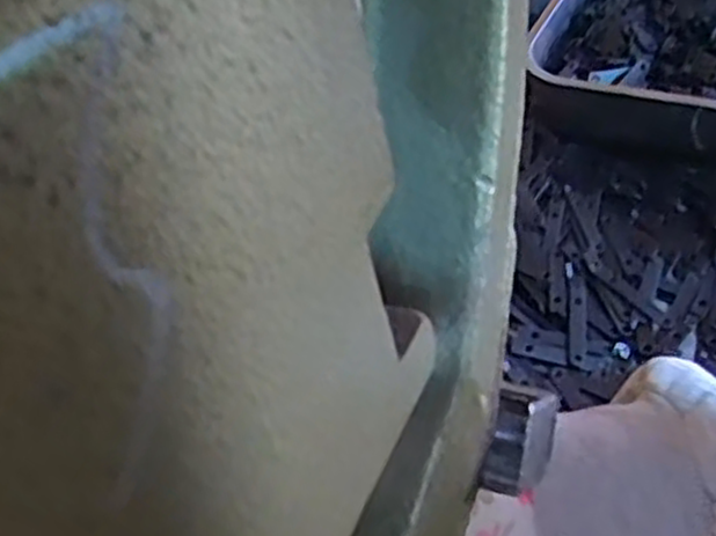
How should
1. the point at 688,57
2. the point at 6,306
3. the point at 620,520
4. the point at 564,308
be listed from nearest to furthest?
the point at 6,306, the point at 620,520, the point at 564,308, the point at 688,57

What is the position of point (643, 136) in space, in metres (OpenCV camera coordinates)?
(0.172, -0.080, 0.540)

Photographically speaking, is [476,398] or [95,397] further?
[476,398]

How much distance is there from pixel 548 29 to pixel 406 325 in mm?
492

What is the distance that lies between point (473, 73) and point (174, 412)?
3.86 inches

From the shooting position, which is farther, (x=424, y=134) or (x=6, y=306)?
(x=424, y=134)

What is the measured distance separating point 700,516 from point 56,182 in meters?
0.268

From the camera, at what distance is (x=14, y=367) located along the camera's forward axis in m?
0.077

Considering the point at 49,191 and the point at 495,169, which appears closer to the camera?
the point at 49,191

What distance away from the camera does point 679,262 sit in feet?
1.613

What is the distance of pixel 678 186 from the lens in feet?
1.749

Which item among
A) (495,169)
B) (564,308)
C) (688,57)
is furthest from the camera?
(688,57)

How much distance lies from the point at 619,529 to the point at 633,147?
0.313 m

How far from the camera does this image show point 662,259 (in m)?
0.490

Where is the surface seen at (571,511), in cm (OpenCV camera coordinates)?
(7.0, 8.0, 29.9)

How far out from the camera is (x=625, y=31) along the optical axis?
1.941 ft

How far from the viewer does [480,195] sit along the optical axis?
17.3 centimetres

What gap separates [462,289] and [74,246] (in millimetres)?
106

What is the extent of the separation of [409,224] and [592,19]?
494 millimetres

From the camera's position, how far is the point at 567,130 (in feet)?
1.876

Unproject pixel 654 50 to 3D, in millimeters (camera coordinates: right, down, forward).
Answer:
(187, -138, 564)

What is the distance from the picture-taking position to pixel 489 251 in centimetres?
17.6

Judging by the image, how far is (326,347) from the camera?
12.7cm
